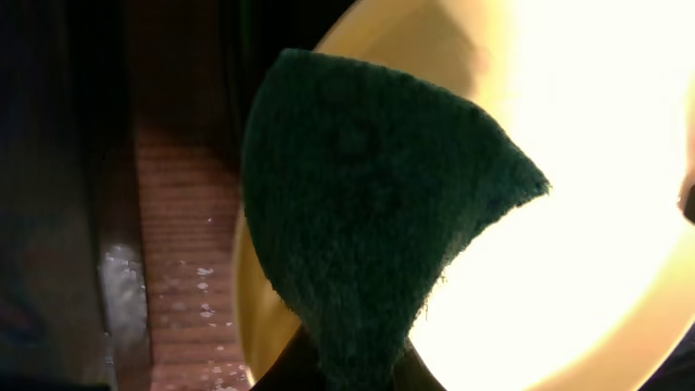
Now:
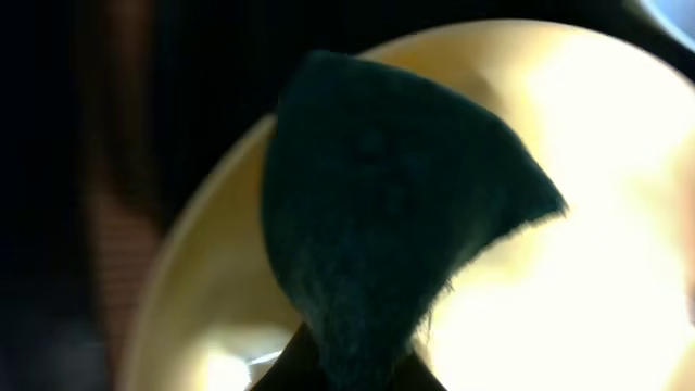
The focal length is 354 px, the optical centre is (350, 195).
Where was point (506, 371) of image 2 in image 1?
[506, 253]
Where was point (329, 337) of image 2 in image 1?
on the gripper
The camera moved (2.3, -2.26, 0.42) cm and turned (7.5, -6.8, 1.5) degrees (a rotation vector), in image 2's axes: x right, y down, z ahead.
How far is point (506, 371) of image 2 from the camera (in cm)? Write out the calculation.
In image 1: (506, 253)
Lens distortion: small
With the camera's turn undone = (506, 253) rotated by (-7.5, 6.8, -1.5) degrees = (568, 302)
Shift in y = 302 - 371 = -69 px
Pixels from centre = 302 - 195 = 107 px
Depth = (focal length · move down - pixels from centre · move ahead) / shift = (354 · (-2.26) - 107 · 0.42) / (-69) = (-800.04 - 44.94) / (-69) = -844.98 / (-69) = 12.2 cm
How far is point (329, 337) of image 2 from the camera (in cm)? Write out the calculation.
In image 1: it moves with the camera, so can't triangulate
Depth ≈ 6.4 cm
